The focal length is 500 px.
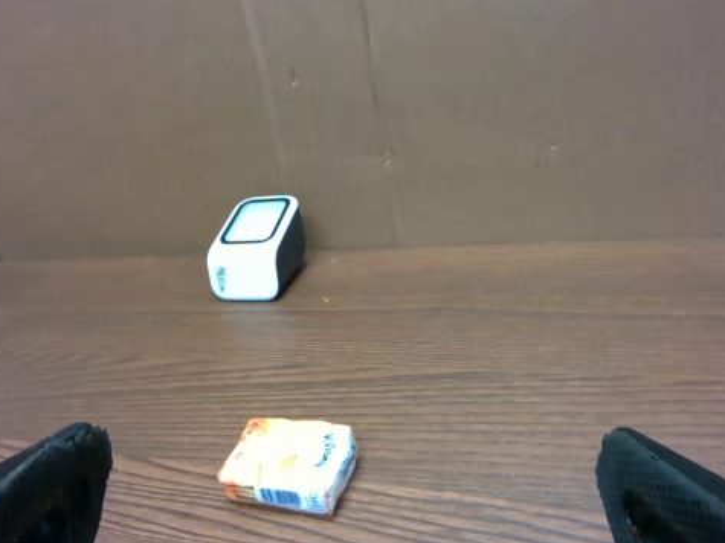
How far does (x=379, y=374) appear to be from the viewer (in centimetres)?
41.9

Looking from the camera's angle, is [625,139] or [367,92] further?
[367,92]

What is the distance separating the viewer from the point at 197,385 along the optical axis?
1.461 feet

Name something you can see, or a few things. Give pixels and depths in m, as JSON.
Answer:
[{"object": "cardboard wall", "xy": [490, 119], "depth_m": 0.559}]

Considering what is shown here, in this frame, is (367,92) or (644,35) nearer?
(644,35)

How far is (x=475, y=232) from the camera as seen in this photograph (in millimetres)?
624

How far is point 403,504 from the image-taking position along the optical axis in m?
0.300

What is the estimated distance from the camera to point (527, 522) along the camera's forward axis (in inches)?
10.92

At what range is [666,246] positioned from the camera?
54.6 centimetres

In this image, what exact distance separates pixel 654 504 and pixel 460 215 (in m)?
0.556

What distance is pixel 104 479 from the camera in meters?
0.093

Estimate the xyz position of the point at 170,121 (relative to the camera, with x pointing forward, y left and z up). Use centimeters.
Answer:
(68.1, 26.5, 20.8)

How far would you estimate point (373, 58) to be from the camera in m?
0.565

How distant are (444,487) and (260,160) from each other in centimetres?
49.4

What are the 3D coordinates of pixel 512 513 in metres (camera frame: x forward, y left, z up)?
(0.284, -0.086, -0.139)

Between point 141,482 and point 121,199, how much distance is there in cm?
55.0

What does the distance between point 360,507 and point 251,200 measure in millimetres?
428

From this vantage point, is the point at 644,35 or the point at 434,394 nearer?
the point at 434,394
